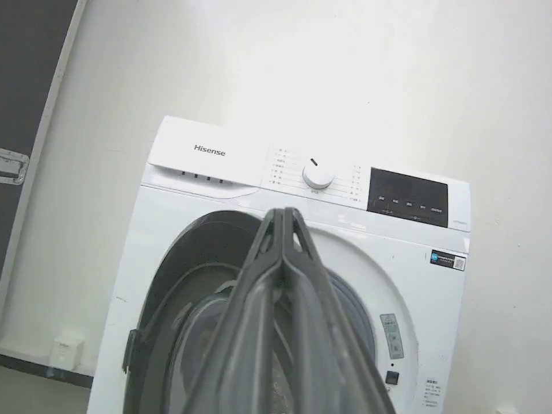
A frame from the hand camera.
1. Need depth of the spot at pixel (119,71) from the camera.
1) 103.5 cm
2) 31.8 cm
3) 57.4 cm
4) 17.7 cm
1)
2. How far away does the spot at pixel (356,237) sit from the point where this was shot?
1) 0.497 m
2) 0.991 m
1)
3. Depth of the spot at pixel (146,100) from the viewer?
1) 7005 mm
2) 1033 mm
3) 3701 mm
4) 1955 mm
2)
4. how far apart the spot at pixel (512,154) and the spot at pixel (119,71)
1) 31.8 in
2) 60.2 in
2)
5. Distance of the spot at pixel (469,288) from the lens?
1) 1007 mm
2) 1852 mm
1)
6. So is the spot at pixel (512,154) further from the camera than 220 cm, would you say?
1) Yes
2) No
2)
